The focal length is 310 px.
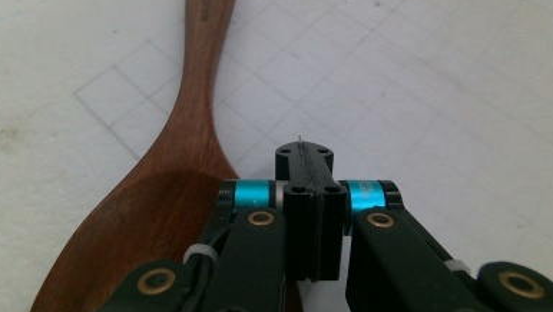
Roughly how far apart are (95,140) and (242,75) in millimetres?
65

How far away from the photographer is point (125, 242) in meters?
0.08

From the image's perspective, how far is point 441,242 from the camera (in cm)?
11.1

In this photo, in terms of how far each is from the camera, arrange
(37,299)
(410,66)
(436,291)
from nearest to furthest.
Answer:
(436,291)
(37,299)
(410,66)

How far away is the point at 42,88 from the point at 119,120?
38 mm

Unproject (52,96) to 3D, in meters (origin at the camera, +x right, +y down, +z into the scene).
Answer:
(-0.092, -0.024, 0.125)

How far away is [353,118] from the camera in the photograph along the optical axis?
0.13 m

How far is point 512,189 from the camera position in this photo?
0.12 metres

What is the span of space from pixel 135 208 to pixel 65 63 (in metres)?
0.09

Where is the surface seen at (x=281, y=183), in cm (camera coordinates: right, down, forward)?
(0.1, 0.7, 7.9)

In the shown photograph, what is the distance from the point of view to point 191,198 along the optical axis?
0.09m

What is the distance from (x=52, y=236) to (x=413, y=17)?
184 mm

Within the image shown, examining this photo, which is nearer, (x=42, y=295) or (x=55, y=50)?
(x=42, y=295)

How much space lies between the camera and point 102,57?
0.443 feet

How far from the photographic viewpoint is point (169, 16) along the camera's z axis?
148 mm

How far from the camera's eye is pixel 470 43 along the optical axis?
0.15 metres

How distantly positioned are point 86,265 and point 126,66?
0.292ft

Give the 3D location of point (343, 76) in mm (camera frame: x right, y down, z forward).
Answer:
(30, -36, 139)

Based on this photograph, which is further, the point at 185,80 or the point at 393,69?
the point at 393,69

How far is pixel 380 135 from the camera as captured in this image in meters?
0.13

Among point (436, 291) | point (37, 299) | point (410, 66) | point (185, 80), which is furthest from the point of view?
point (410, 66)

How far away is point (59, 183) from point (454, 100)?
0.16m

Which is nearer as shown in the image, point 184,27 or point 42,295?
point 42,295
